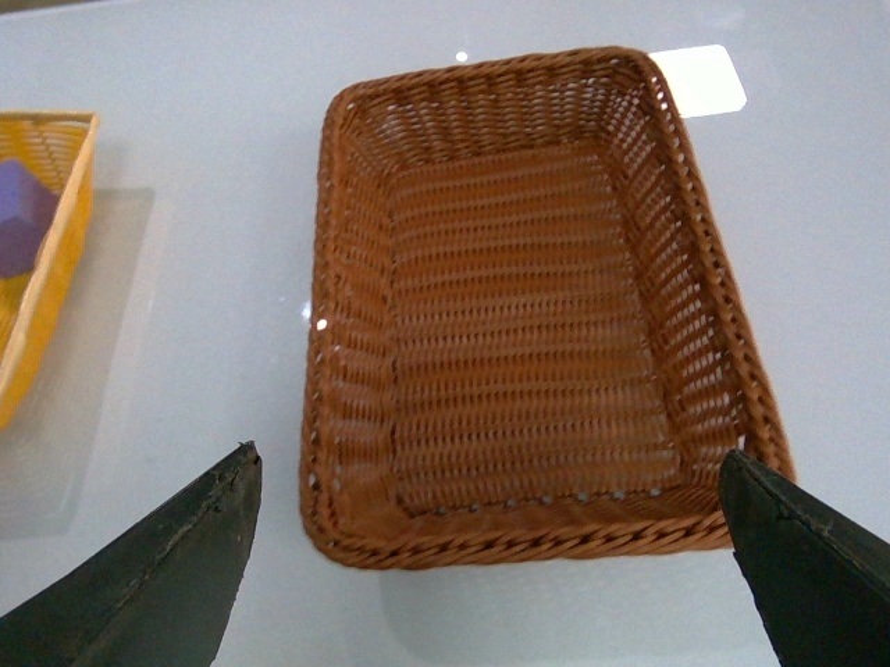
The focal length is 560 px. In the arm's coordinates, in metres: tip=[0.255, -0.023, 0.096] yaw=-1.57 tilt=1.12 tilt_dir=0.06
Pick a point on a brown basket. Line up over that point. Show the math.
Brown basket: at (536, 381)
Where the gripper would land: (505, 626)
Error right in the picture ≈ 0.026 m
Error up in the picture ≈ 0.139 m
Picture right, in the arm's axes = (cos(yaw), sin(yaw)) = (cos(-1.57), sin(-1.57)) = (0.001, -1.000)
Picture up, in the arm's axes = (-sin(yaw), cos(yaw)) = (1.000, 0.001)
Move = error right × picture right + error up × picture up = 0.026 × (0.001, -1.000) + 0.139 × (1.000, 0.001) = (0.139, -0.026) m
Goal = tip + move = (0.255, -0.023) + (0.139, -0.026) = (0.394, -0.049) m
Length of the move = √(0.139² + (-0.026)²) = 0.141 m
Lined up before moving (within 0.02 m)? 0.141 ≥ 0.02, so no
